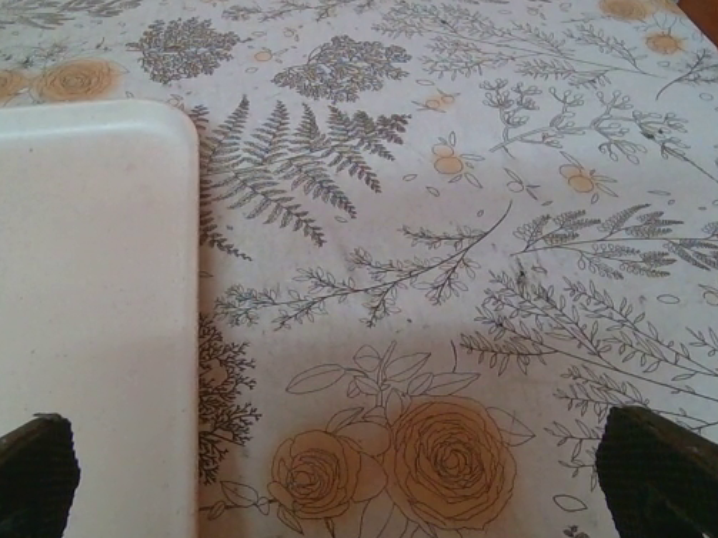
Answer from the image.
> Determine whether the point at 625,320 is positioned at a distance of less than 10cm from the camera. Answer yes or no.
No
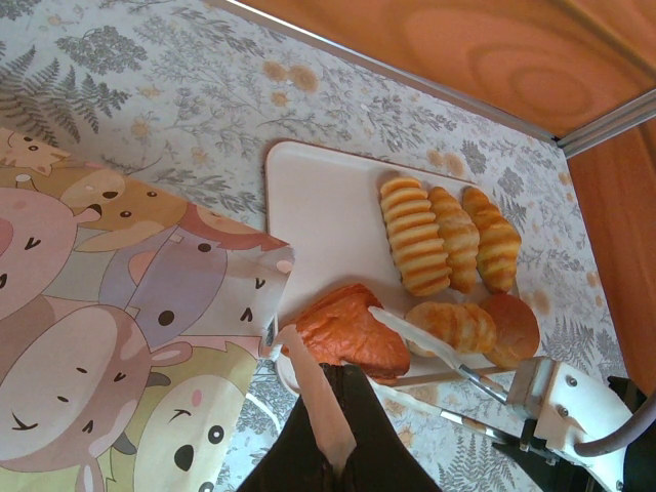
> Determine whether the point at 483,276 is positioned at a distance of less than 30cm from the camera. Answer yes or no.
No
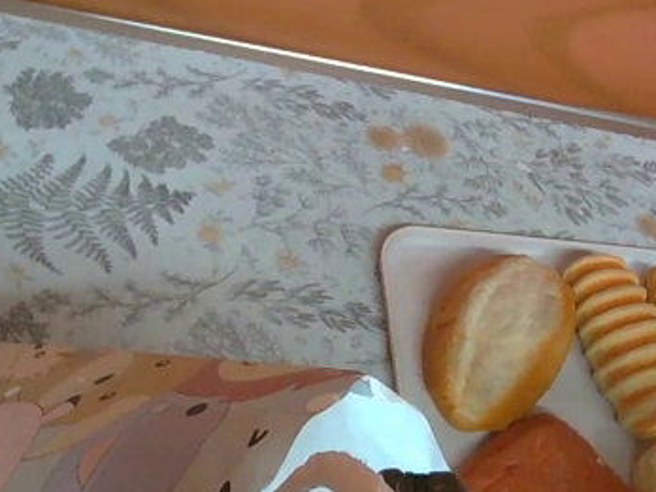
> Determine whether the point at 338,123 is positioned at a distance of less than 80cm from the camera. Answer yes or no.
Yes
